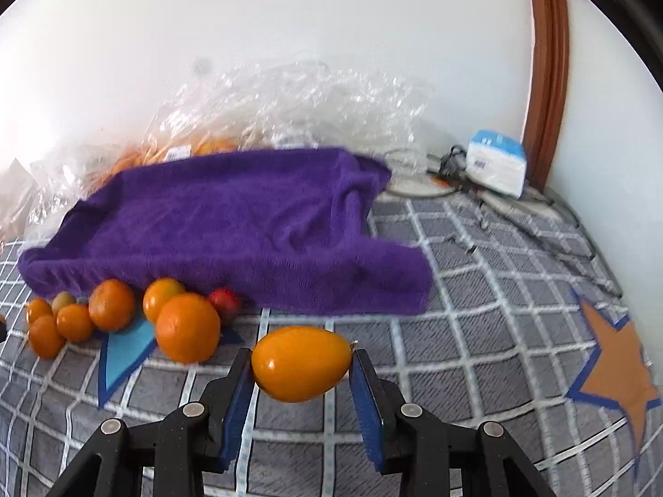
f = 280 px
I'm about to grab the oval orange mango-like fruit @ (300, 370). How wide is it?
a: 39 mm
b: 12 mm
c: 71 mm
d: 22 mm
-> a: 39 mm
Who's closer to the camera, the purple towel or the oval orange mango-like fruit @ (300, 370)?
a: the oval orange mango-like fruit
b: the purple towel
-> a: the oval orange mango-like fruit
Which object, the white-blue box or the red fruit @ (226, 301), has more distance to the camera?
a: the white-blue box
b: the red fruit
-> a: the white-blue box
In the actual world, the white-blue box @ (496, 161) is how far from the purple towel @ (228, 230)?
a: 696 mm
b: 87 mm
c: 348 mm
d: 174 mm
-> c: 348 mm
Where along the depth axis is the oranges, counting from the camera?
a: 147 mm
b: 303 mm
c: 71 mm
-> a: 147 mm
